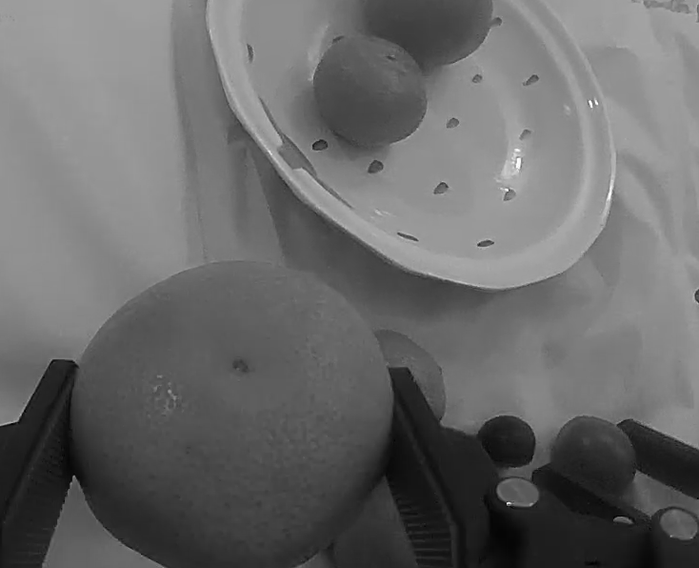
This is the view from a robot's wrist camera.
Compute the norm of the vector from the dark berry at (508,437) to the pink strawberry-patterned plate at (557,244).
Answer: Approximately 8.0 cm
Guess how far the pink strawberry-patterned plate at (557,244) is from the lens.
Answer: Approximately 23.1 cm
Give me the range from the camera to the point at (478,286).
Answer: Approximately 20.2 cm
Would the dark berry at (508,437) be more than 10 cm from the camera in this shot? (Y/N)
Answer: Y
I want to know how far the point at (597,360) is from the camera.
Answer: Approximately 24.3 cm
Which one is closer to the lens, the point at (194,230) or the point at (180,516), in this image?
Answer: The point at (180,516)
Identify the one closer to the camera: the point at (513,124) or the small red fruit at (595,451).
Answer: The small red fruit at (595,451)
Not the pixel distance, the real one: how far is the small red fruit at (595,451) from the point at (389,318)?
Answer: Approximately 9.8 cm
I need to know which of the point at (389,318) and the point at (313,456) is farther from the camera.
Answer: The point at (389,318)
